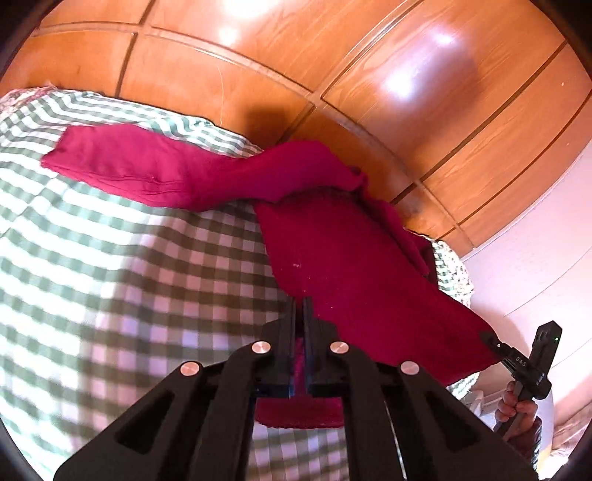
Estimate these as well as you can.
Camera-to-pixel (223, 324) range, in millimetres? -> 206
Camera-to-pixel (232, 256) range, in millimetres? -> 255
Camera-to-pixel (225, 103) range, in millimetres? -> 336
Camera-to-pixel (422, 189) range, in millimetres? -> 552
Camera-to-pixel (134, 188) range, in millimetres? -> 199
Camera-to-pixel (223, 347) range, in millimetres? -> 193
